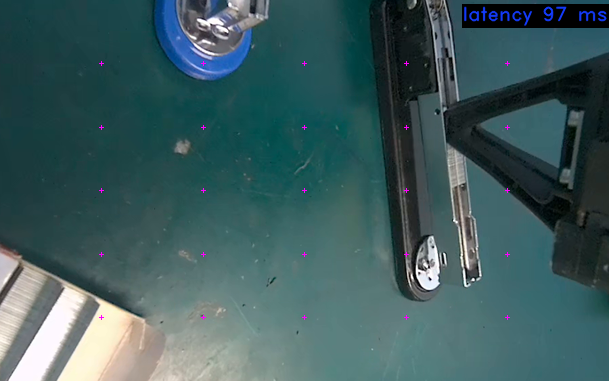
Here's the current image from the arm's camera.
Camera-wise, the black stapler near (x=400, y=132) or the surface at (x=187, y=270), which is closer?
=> The surface at (x=187, y=270).
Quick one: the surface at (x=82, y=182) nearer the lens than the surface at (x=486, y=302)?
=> Yep.
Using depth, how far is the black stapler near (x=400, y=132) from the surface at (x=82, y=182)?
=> ~15.0 centimetres.
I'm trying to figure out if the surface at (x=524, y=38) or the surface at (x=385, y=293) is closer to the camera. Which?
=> The surface at (x=385, y=293).
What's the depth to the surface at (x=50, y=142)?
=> ~14.5 centimetres.
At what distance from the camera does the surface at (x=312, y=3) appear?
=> ~20.5 centimetres.
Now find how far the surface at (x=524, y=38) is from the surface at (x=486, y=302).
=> ~17.5 centimetres.
